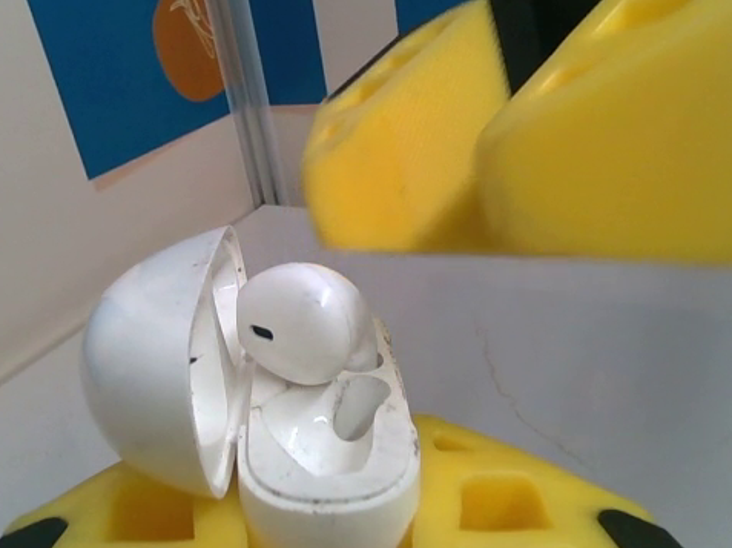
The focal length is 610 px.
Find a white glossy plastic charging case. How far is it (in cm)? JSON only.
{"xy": [327, 453], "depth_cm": 6.5}
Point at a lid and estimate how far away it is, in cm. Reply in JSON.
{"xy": [166, 379], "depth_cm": 5.8}
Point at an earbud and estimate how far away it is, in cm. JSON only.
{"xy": [307, 327], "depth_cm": 7.1}
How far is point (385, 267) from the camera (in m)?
0.63
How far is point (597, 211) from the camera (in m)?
0.06
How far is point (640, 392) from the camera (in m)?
0.41
